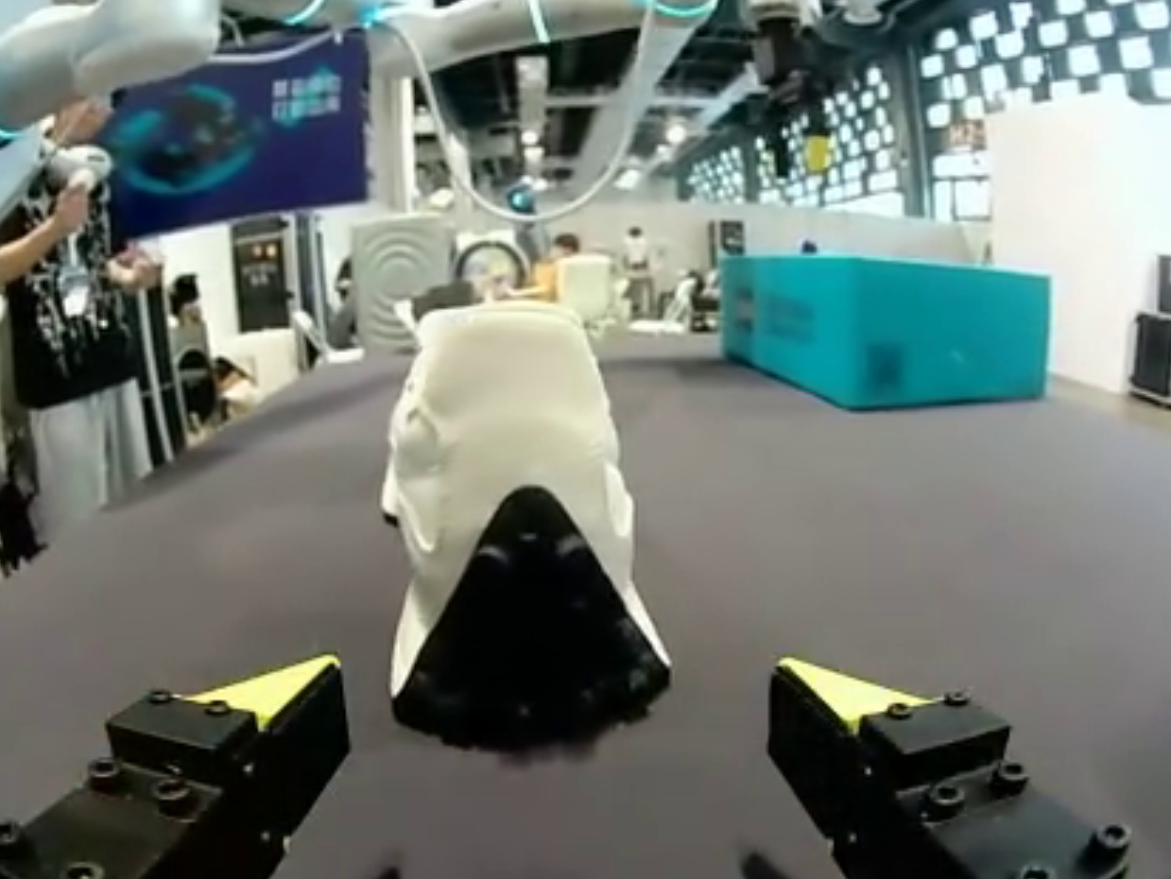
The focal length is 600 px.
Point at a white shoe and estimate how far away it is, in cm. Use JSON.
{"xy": [506, 494], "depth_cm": 14.7}
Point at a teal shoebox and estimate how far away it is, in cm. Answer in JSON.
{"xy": [857, 330], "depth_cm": 47.8}
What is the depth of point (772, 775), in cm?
14.2
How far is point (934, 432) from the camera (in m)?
0.42
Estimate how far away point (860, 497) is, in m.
0.32
